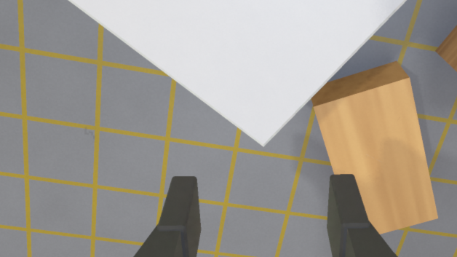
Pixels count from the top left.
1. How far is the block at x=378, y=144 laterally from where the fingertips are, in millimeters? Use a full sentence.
Laterally, the block at x=378, y=144 lies away from the gripper tips by 37 mm right.
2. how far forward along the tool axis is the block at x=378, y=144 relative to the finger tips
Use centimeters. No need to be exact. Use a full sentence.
The axial distance from the jaws to the block at x=378, y=144 is 5 cm.
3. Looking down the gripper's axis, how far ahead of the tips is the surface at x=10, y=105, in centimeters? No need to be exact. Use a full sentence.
Along the gripper's pointing direction, the surface at x=10, y=105 lies ahead of the fingertips by 6 cm.
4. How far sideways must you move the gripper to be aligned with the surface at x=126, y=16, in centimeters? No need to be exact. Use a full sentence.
The TCP must translate sideways to align with the surface at x=126, y=16, by 3 cm left.
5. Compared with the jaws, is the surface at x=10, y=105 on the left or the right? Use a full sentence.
To reach the surface at x=10, y=105, the hand has to go left.
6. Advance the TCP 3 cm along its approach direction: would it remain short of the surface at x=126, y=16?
No.
